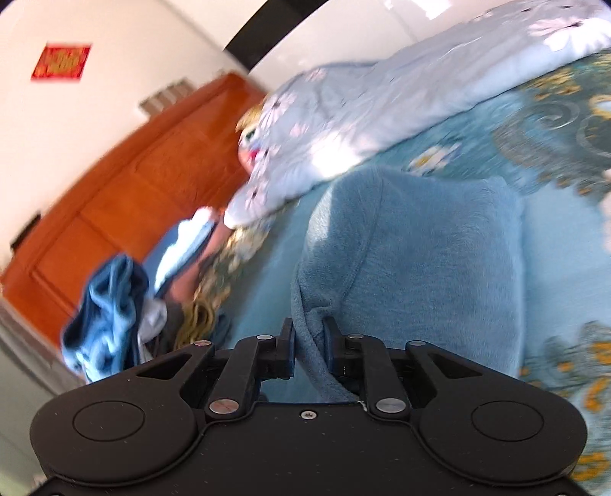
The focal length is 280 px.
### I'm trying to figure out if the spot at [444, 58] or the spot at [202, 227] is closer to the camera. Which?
The spot at [444, 58]

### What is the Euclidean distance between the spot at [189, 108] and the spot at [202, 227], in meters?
About 0.765 metres

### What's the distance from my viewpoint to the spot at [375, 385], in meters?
About 0.065 metres

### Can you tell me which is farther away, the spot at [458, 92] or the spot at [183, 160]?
The spot at [183, 160]

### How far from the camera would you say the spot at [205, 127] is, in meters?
About 1.214 metres

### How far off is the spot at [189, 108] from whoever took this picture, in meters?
About 1.206 metres

